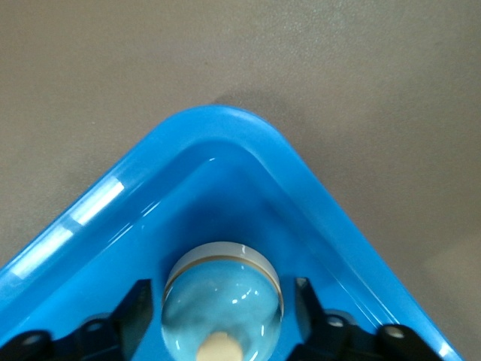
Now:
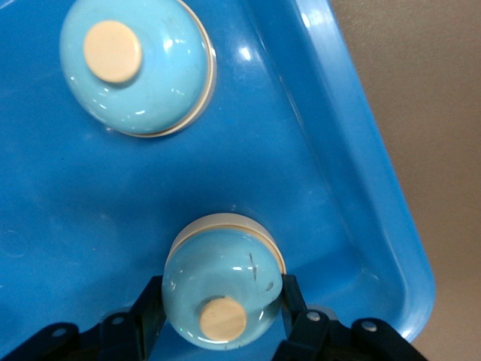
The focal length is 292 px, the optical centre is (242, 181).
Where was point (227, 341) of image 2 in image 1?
out of view
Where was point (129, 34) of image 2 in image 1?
[230, 345]
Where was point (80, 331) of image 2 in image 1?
on the gripper
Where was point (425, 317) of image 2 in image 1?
out of view
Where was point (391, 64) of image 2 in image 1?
[429, 239]
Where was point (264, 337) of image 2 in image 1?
out of view
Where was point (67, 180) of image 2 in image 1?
out of view
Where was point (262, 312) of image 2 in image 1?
moved
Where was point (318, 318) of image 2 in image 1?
on the gripper
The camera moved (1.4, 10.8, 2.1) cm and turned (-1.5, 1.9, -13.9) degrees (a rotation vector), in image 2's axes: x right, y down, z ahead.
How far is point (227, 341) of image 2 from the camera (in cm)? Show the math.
In image 1: out of view, so can't triangulate
Depth: about 12.4 cm
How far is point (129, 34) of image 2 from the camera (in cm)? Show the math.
In image 1: (230, 345)
Lens distortion: small
Corrected for the turn = (230, 345) rotated by (1.5, -1.9, 13.9) degrees = (183, 327)
Disparity in y = 327 - 34 = 293 px
Pixels from centre = 327 - 181 = 146 px
Depth = (focal length * move down - pixels from centre * move ahead) / disparity = (292 * 10.8 - 146 * 2.1) / 293 = (3153.6 - 306.6) / 293 = 2847 / 293 = 9.7 cm
